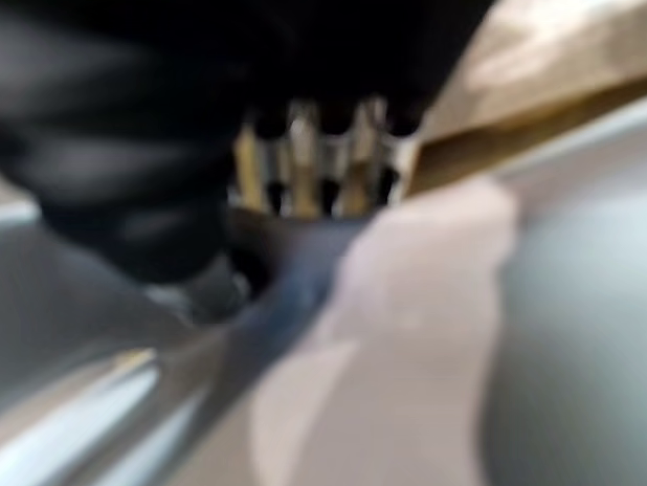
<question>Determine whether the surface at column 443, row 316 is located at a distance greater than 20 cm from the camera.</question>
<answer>no</answer>
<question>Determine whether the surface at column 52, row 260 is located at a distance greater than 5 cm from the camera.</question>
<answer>yes</answer>
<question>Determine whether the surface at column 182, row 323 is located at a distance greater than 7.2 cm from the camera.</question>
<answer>yes</answer>
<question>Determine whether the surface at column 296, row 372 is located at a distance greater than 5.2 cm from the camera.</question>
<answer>yes</answer>
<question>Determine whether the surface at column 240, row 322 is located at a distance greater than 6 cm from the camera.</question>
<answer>yes</answer>
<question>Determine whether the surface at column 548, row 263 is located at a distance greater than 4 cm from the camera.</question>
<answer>yes</answer>
